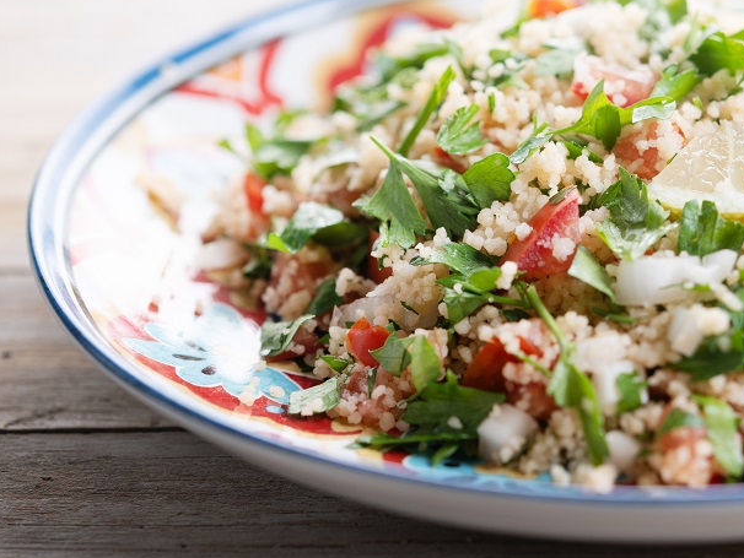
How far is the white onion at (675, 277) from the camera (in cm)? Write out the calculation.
Edges: (614, 287), (733, 268)
True span ≈ 2.3 cm
Apparent span = sqrt((733 - 614)^2 + (287 - 268)^2) = 121 px
Focal length ≈ 2450 px
Distance = focal length * true span / apparent span = 2450 * 2.3 / 121 = 46.6 cm
